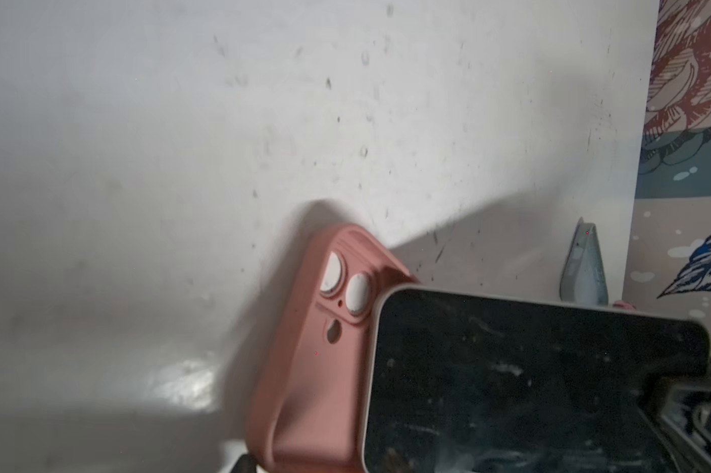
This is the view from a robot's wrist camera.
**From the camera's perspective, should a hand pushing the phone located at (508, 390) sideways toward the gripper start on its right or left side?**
right

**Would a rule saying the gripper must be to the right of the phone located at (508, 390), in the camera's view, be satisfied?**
no

